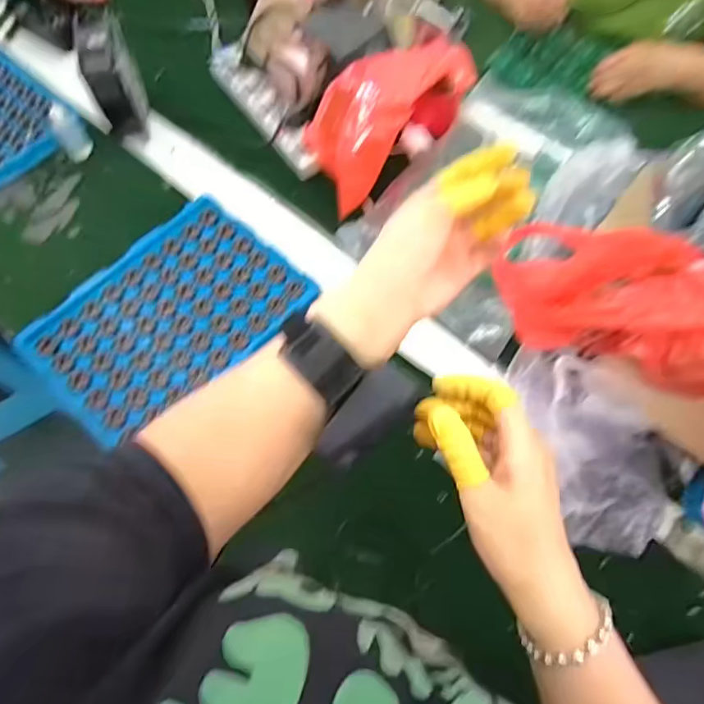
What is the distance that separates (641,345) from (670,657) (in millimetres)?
372

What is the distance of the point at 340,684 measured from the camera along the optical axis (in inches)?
8.64

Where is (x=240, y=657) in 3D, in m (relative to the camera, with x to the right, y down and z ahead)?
(-0.047, 0.128, 0.203)

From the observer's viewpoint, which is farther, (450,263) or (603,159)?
(603,159)

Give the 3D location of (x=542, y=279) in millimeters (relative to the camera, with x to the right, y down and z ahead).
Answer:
(222, -84, 563)

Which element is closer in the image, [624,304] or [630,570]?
[624,304]

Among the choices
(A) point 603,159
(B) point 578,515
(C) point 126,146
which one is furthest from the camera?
(C) point 126,146

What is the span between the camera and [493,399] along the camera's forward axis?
29.7 cm

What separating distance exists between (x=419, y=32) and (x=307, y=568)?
2.640ft

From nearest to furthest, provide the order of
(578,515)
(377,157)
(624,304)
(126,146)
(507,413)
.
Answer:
(507,413)
(624,304)
(578,515)
(377,157)
(126,146)

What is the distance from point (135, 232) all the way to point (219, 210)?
0.455ft

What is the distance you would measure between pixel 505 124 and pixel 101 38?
26.39 inches

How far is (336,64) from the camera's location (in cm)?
87.4

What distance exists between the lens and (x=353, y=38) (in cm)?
97.2

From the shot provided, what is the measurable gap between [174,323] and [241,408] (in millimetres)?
467

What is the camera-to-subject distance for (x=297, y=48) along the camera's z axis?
33.63 inches

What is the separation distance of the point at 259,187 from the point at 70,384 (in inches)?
17.24

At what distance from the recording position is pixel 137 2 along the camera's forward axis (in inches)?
44.78

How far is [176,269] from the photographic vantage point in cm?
75.1

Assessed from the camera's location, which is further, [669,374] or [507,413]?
[669,374]

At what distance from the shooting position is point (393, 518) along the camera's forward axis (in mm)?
634

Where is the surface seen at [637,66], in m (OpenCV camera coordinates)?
(0.533, -0.533, 0.905)

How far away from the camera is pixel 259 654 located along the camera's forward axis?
20.8 centimetres
